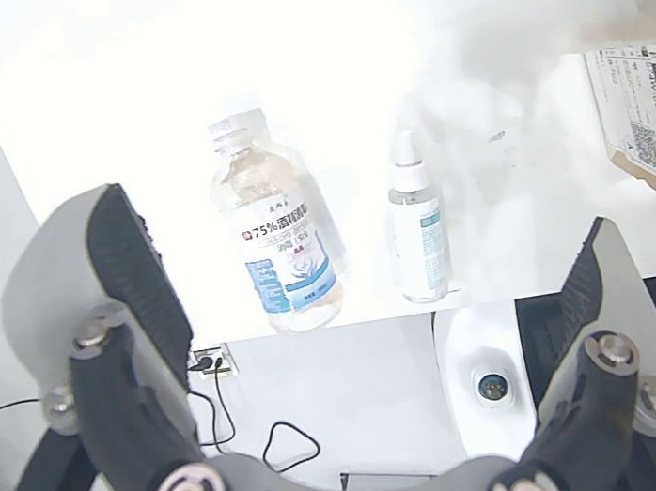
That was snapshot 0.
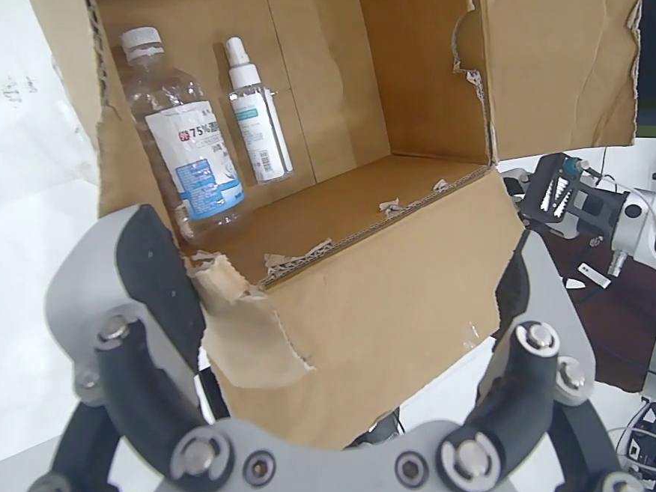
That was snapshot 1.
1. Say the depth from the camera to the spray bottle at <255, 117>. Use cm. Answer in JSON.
{"result_cm": 33.4}
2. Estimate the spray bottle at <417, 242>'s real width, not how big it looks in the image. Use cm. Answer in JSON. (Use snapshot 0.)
{"result_cm": 3.8}
